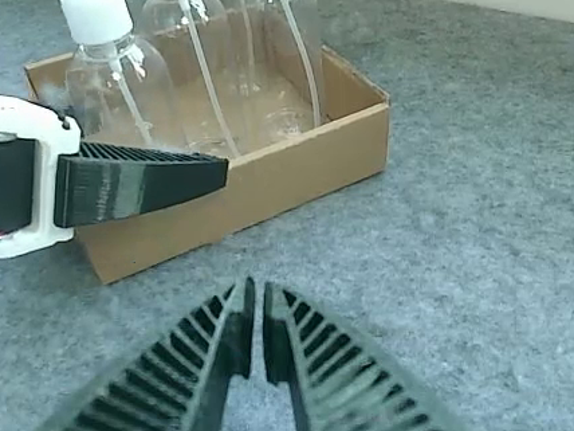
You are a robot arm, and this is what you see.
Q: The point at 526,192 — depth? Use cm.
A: 29 cm
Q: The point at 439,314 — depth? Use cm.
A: 24 cm
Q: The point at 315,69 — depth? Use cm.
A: 31 cm
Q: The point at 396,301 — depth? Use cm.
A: 25 cm
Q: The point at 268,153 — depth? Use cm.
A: 27 cm
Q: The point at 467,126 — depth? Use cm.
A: 33 cm
